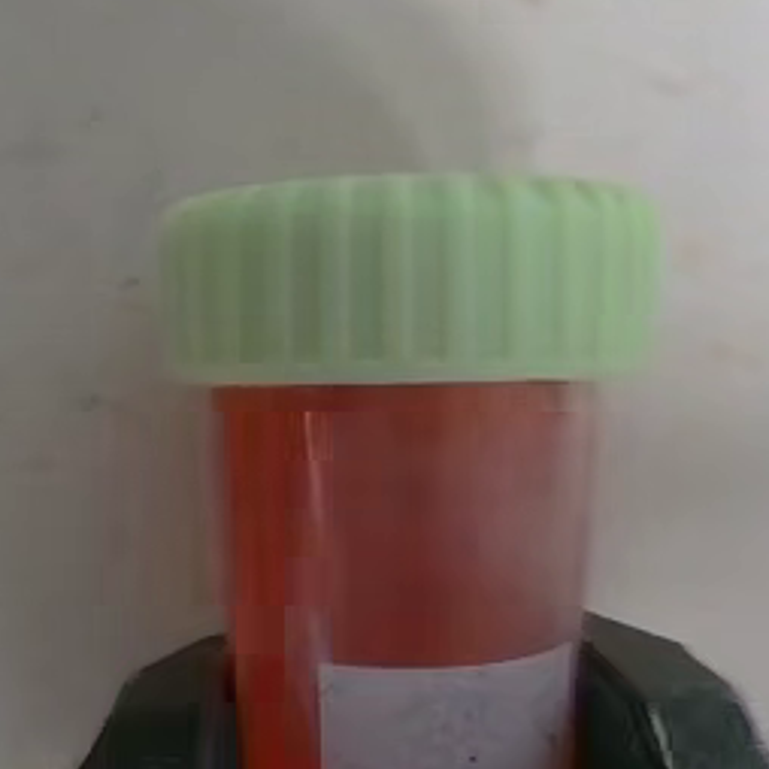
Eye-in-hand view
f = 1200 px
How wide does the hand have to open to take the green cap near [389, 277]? Probably around 0.5 inches.
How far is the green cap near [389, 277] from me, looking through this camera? It's roughly 2.8 inches from the lens.
